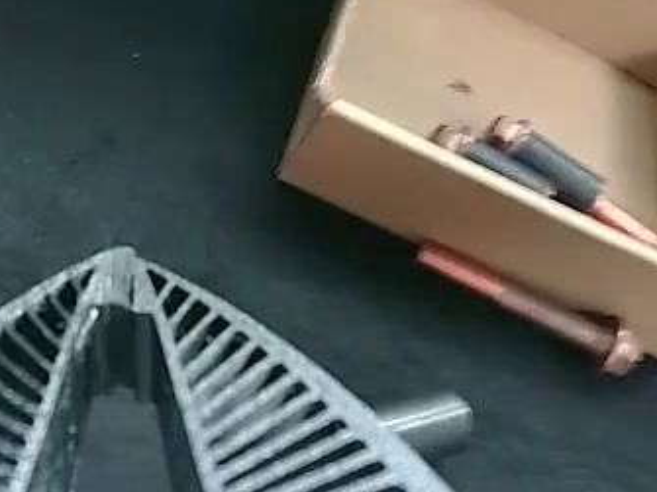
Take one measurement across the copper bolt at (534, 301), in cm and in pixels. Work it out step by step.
True size ≈ 6.2 cm
Edges: (440, 245), (635, 361)
Size in the image = √((635 - 440)² + (361 - 245)²) = 227 px
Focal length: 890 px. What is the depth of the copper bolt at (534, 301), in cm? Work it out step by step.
Distance from the camera = focal length · true size / size in the image = 890 · 6.2 / 227 = 24.3 cm
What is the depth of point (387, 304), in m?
0.239
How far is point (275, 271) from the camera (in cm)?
23.2
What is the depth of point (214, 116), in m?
0.261
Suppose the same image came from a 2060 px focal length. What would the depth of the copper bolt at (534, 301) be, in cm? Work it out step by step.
Distance from the camera = focal length · true size / size in the image = 2060 · 6.2 / 227 = 56.3 cm
